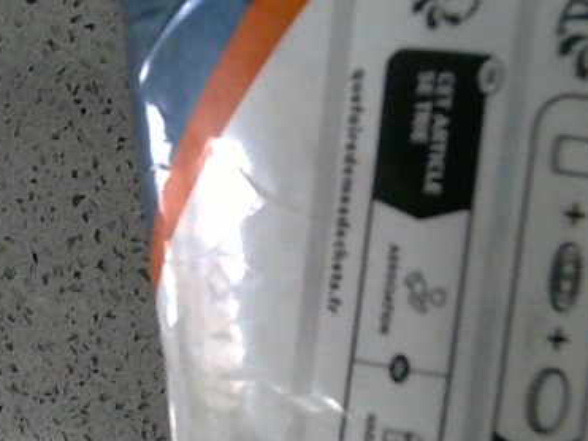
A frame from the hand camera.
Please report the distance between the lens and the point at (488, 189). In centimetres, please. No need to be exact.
6 cm.

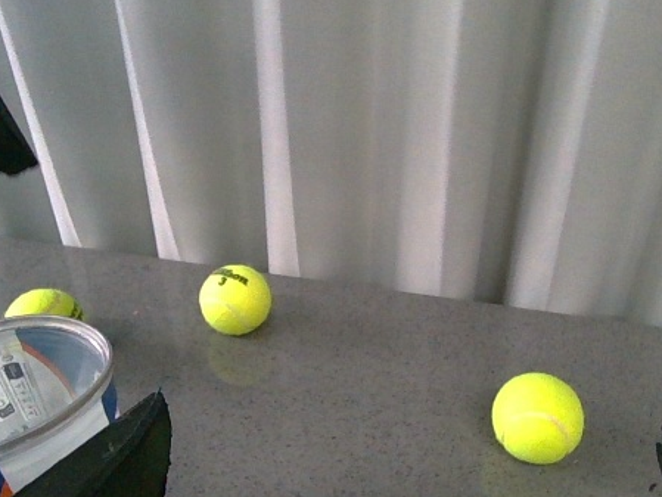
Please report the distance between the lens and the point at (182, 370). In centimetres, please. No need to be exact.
55 cm.

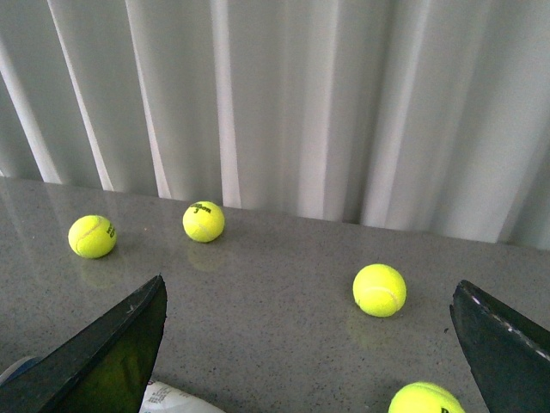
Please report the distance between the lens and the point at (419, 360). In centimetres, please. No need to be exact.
40 cm.

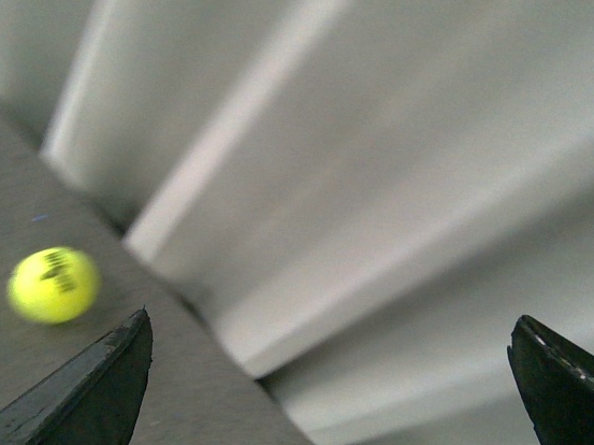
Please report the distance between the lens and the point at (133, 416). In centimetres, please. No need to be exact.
9 cm.

